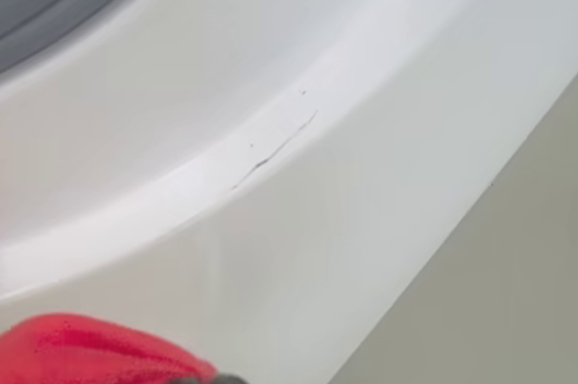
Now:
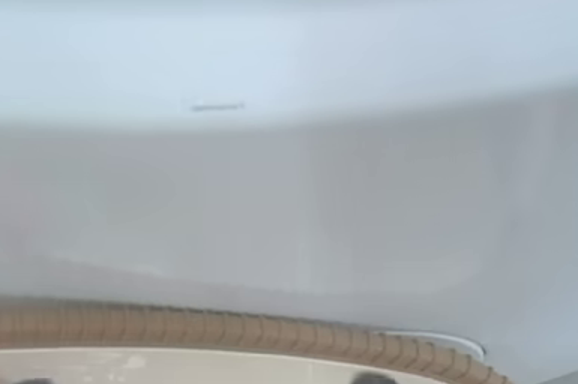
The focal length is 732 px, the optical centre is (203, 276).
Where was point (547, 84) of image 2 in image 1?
[102, 242]
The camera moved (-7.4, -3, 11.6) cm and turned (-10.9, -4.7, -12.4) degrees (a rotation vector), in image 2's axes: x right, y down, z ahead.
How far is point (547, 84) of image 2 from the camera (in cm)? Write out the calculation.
Match in image 1: (102, 242)
Lens distortion: small
Without the rotation = (102, 242) rotated by (10.9, 4.7, 12.4) degrees = (185, 86)
Parallax in x = 185 - 547 = -362 px
Pixels from centre = 185 - 203 = -18 px
Depth = (focal length × move right - pixels from centre × move ahead) / parallax = (732 × (-7.4) - (-18) × 11.6) / (-362) = (-5416.8 - (-208.8)) / (-362) = -5208 / (-362) = 14.4 cm
